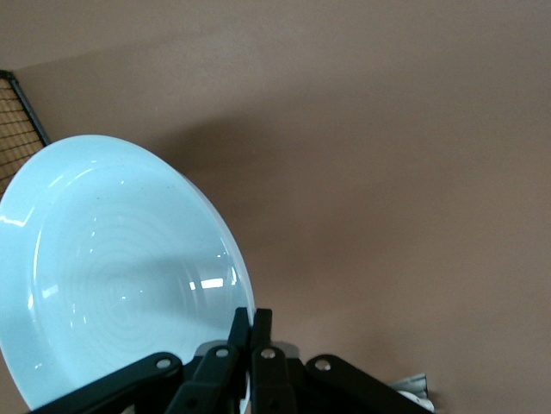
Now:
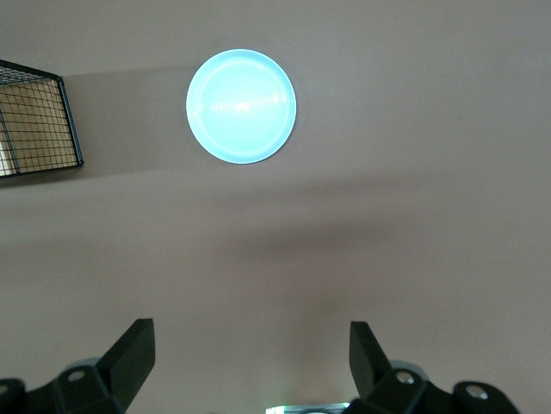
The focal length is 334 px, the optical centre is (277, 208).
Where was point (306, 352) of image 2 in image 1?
[373, 340]
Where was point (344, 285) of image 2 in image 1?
[410, 265]
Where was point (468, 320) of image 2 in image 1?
[535, 273]
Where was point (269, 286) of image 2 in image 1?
[329, 284]
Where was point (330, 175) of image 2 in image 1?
[389, 147]
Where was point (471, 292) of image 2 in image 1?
[539, 245]
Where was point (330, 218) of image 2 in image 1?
[391, 197]
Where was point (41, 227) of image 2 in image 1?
hidden
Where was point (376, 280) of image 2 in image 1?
[443, 253]
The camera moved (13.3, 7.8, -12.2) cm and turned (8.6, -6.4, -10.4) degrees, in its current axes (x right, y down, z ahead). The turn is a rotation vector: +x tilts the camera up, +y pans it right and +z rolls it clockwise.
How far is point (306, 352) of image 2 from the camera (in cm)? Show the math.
Match in image 1: (373, 340)
Lens distortion: small
Corrected for the turn = (373, 340) rotated by (-8.6, 6.4, 10.4) degrees = (391, 430)
Shift in x = 391 - 306 = 85 px
Pixels from centre = 391 - 277 = 114 px
Depth = (focal length * move right - pixels from centre * move ahead) / shift = (334 * 13.3 - 114 * (-12.2)) / 85 = (4442.2 - (-1390.8)) / 85 = 5833 / 85 = 68.6 cm
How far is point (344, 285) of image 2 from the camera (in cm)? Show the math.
Match in image 1: (410, 265)
Lens distortion: small
Corrected for the turn = (410, 265) rotated by (-8.6, 6.4, 10.4) degrees = (444, 352)
Shift in x = 444 - 344 = 100 px
Pixels from centre = 444 - 277 = 167 px
Depth = (focal length * move right - pixels from centre * move ahead) / shift = (334 * 13.3 - 167 * (-12.2)) / 100 = (4442.2 - (-2037.4)) / 100 = 6479.6 / 100 = 64.8 cm
